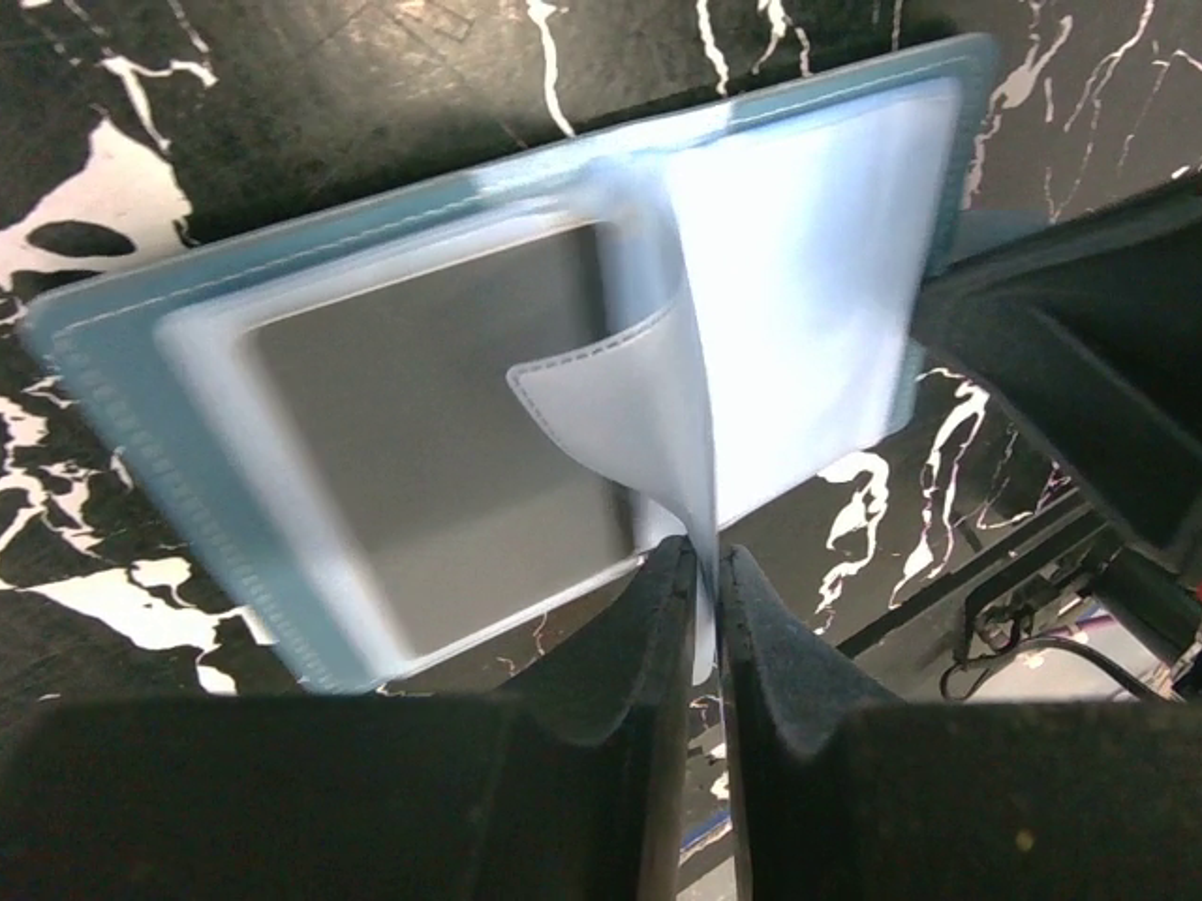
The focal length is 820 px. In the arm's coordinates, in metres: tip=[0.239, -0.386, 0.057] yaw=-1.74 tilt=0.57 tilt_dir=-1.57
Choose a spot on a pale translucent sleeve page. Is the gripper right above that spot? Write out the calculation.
Pale translucent sleeve page: pixel (660, 404)
Spot straight below the gripper: (636, 470)
Offset right in the image ~ 0.007 m
Offset up in the image ~ 0.015 m
Image right, in the arm's axes = (cos(yaw), sin(yaw)) = (cos(-1.74), sin(-1.74)) = (-0.168, -0.986)
Image up, in the arm's axes = (-sin(yaw), cos(yaw)) = (0.986, -0.168)
Move = offset right * image right + offset up * image up = 0.007 * (-0.168, -0.986) + 0.015 * (0.986, -0.168) = (0.014, -0.009) m
Goal = tip + move = (0.239, -0.386) + (0.014, -0.009) = (0.253, -0.395) m
Distance to move = sqrt(0.014**2 + (-0.009)**2) = 0.017 m
Lined up (within 0.02 m)? 0.017 < 0.02, so yes
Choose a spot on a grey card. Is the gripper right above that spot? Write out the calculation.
Grey card: pixel (414, 451)
Spot straight below the gripper: (636, 470)
Offset right in the image ~ -0.038 m
Offset up in the image ~ 0.022 m
Image right, in the arm's axes = (cos(yaw), sin(yaw)) = (cos(-1.74), sin(-1.74)) = (-0.168, -0.986)
Image up, in the arm's axes = (-sin(yaw), cos(yaw)) = (0.986, -0.168)
Move = offset right * image right + offset up * image up = -0.038 * (-0.168, -0.986) + 0.022 * (0.986, -0.168) = (0.028, 0.034) m
Goal = tip + move = (0.239, -0.386) + (0.028, 0.034) = (0.267, -0.352) m
Distance to move = sqrt(0.028**2 + 0.034**2) = 0.044 m
Lined up (within 0.02 m)? 0.044 >= 0.02, so no
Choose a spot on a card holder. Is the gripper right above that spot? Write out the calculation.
Card holder: pixel (162, 404)
Spot straight below the gripper: (636, 470)
Offset right in the image ~ -0.067 m
Offset up in the image ~ 0.045 m
Image right, in the arm's axes = (cos(yaw), sin(yaw)) = (cos(-1.74), sin(-1.74)) = (-0.168, -0.986)
Image up, in the arm's axes = (-sin(yaw), cos(yaw)) = (0.986, -0.168)
Move = offset right * image right + offset up * image up = -0.067 * (-0.168, -0.986) + 0.045 * (0.986, -0.168) = (0.056, 0.059) m
Goal = tip + move = (0.239, -0.386) + (0.056, 0.059) = (0.295, -0.327) m
Distance to move = sqrt(0.056**2 + 0.059**2) = 0.081 m
Lined up (within 0.02 m)? 0.081 >= 0.02, so no
